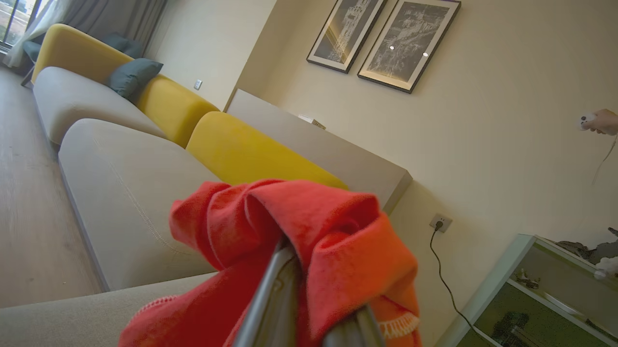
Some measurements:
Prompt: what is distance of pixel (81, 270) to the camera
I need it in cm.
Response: 77

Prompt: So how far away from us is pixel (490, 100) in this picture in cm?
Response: 124

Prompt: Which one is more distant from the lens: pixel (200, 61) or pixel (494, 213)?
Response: pixel (200, 61)

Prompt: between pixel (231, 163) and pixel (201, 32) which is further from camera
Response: pixel (201, 32)

